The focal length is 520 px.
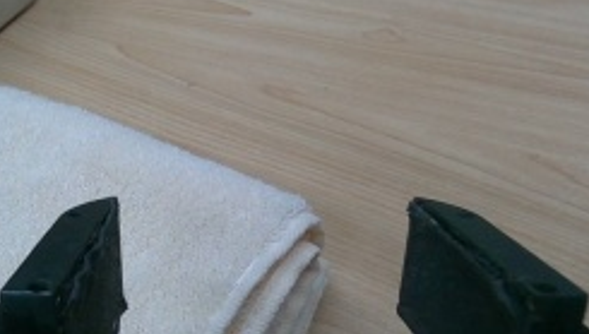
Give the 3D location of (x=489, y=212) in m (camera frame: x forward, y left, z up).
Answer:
(0.199, -0.069, -0.017)

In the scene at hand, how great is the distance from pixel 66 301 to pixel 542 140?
0.665ft

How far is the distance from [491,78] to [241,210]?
15.1cm

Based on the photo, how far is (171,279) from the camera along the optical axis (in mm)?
133

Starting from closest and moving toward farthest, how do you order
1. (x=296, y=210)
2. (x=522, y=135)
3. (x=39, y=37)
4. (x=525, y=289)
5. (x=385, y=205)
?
(x=525, y=289)
(x=296, y=210)
(x=385, y=205)
(x=522, y=135)
(x=39, y=37)

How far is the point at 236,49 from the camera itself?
0.271m

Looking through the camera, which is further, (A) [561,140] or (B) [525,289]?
(A) [561,140]

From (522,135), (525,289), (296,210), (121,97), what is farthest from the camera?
(121,97)

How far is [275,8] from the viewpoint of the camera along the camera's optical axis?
29.3cm

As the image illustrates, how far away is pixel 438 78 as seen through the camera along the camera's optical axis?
0.815ft

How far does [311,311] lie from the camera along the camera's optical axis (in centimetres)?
15.8

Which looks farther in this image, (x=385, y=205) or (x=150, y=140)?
(x=385, y=205)

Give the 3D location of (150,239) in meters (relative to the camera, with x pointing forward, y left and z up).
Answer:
(0.140, 0.040, -0.020)

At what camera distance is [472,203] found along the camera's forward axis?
7.94 inches

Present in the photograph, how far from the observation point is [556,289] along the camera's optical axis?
7.1 centimetres

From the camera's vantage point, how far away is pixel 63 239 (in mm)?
77

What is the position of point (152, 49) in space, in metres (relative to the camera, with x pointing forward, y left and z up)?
(0.275, 0.076, 0.063)

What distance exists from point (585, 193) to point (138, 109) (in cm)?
18.6

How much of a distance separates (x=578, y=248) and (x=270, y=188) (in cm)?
11.0

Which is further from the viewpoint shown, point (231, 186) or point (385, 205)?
point (385, 205)

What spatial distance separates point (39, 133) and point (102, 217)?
0.091m

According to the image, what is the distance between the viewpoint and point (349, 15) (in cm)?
28.4

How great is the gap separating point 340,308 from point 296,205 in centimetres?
4.8
